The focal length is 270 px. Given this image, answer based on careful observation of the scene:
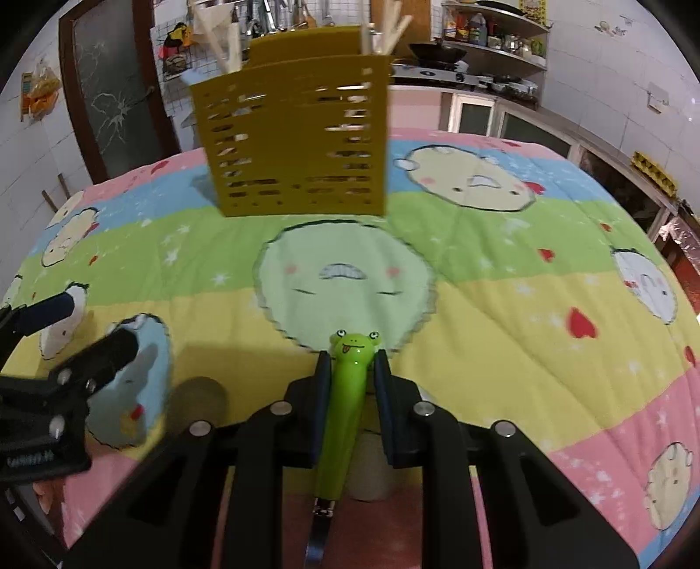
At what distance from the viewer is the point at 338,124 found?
0.540ft

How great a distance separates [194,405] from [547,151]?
1.810 feet

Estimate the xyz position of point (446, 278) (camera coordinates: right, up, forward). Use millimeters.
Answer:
(62, 6, 166)

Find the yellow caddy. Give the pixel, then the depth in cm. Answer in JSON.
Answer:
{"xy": [298, 140], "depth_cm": 17.5}

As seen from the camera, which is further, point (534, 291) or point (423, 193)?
point (423, 193)

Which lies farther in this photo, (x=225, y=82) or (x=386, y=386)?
(x=225, y=82)

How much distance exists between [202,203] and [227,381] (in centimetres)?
20.1

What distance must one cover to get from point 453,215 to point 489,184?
8.2cm

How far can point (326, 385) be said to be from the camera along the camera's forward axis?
0.316ft

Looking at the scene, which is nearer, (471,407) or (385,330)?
(471,407)

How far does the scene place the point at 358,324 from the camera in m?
0.148

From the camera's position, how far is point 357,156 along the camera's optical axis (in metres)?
0.183

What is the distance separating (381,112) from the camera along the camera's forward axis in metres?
0.156

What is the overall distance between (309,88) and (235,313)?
15.6 centimetres

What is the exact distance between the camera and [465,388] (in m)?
0.119

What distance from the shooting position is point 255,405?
0.386 feet

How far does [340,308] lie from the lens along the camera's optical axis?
6.06 inches

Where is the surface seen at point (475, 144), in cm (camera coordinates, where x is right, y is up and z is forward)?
(18.0, 20.6, 31.8)
